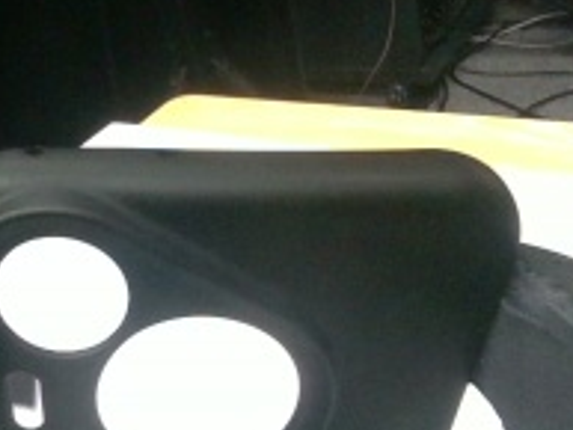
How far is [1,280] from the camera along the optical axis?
0.077 metres

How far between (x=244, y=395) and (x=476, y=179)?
0.134ft

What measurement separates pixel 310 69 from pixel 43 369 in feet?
5.283

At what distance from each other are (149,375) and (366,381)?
1.16 inches

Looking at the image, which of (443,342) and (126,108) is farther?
(126,108)

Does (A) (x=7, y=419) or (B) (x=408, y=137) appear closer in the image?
(A) (x=7, y=419)

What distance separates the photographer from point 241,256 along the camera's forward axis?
82 millimetres

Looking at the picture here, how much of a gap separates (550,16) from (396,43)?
68.6cm

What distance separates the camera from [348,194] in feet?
0.272

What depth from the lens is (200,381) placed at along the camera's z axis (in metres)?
0.087

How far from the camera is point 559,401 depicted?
8.4 centimetres

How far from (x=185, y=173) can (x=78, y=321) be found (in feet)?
0.078

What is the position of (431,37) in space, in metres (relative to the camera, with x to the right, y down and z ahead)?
(0.357, -0.454, 1.778)

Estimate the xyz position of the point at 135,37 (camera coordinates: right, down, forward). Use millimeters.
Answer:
(-357, -422, 1500)

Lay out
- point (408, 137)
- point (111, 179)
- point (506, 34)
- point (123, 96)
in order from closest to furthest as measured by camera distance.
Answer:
point (111, 179), point (408, 137), point (123, 96), point (506, 34)

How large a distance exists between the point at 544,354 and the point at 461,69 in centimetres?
193.6

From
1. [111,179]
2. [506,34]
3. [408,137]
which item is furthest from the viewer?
[506,34]

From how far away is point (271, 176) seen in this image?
0.268 feet

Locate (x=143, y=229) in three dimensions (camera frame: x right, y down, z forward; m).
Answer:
(-0.018, 0.002, 0.078)

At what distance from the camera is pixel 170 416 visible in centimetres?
8.8

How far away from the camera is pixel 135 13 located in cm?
148.5

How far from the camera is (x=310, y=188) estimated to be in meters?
0.082
